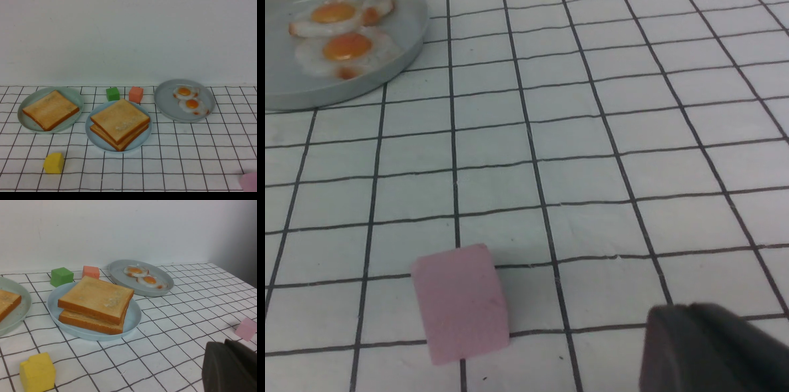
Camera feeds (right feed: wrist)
1. Give your best guess for how wide the pink cube @ (460, 303) is. Give it in centimetres.
From the image, the width of the pink cube @ (460, 303) is estimated at 3.5 cm.
2. I want to know how far the pink cube @ (460, 303) is from the camera. Give it in centimetres.
The distance from the camera to the pink cube @ (460, 303) comes out to 24.5 cm.
